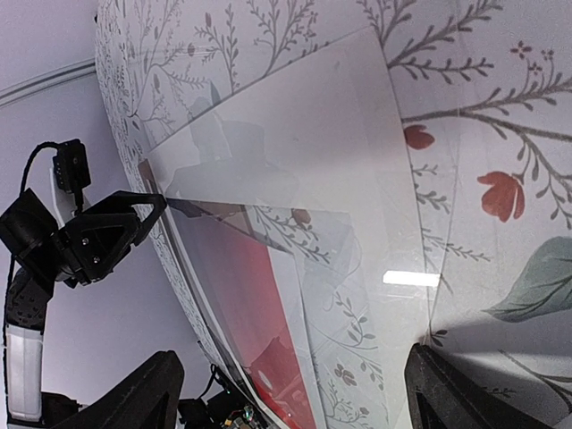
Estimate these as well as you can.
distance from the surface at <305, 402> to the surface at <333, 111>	0.23 m
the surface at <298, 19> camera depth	0.08 m
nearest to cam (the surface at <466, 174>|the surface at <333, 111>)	the surface at <466, 174>
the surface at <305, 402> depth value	0.22 m
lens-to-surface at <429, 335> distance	0.09 m
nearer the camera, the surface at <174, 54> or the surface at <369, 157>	the surface at <369, 157>
